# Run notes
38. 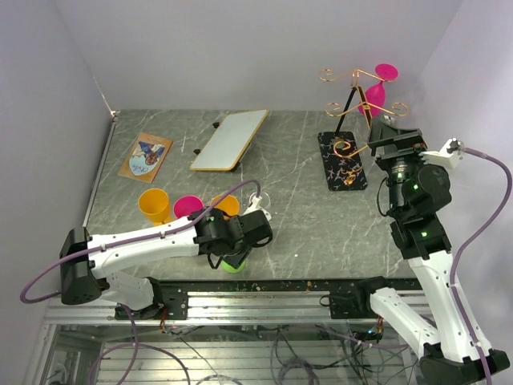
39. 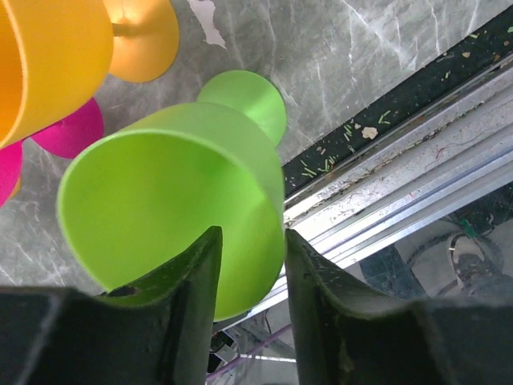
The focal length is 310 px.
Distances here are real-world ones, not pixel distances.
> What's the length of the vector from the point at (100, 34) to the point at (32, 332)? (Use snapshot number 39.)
13.2cm
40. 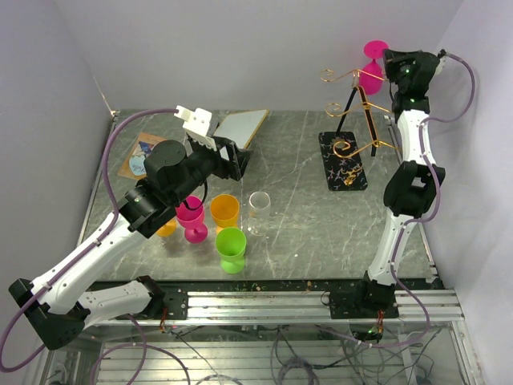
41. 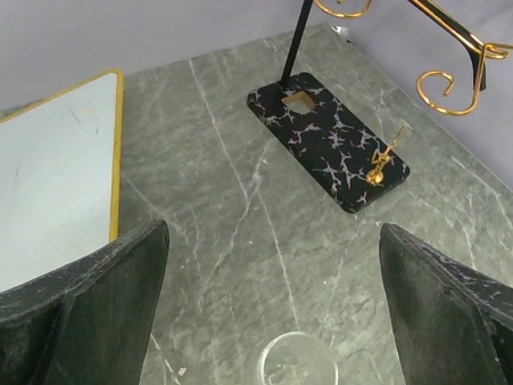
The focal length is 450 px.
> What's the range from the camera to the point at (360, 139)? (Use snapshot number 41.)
70.2cm
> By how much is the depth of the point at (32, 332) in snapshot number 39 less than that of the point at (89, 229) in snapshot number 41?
38.5cm
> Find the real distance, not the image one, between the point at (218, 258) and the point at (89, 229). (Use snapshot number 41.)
18.4cm
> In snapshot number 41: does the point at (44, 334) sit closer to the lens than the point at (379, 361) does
yes
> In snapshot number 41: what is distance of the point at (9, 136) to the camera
55.3cm
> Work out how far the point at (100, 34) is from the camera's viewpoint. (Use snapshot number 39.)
13.1cm
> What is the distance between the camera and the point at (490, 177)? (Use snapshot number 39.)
26.2cm
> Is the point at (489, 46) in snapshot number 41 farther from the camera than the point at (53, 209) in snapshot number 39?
yes
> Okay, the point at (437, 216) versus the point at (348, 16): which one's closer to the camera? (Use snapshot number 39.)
the point at (348, 16)
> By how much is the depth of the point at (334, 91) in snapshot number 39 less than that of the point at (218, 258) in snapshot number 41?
32.1cm
